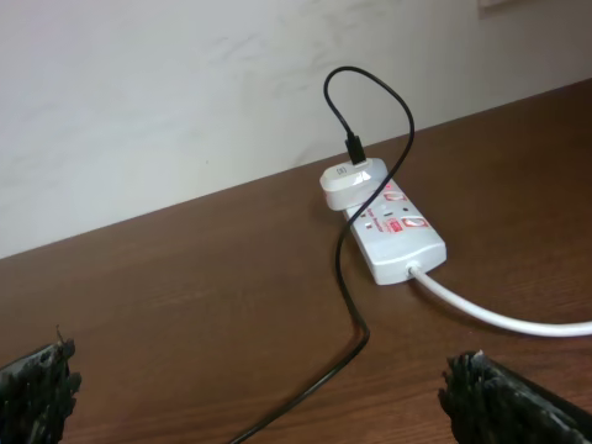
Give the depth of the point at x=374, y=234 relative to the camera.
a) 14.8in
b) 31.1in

a

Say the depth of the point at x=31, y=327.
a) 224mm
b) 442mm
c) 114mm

b

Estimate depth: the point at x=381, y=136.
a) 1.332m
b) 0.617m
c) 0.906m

b

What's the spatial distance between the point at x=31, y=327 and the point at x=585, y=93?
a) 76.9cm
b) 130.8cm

a

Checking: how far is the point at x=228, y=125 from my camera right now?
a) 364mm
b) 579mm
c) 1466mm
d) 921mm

b

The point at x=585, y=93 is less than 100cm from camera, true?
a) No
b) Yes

b

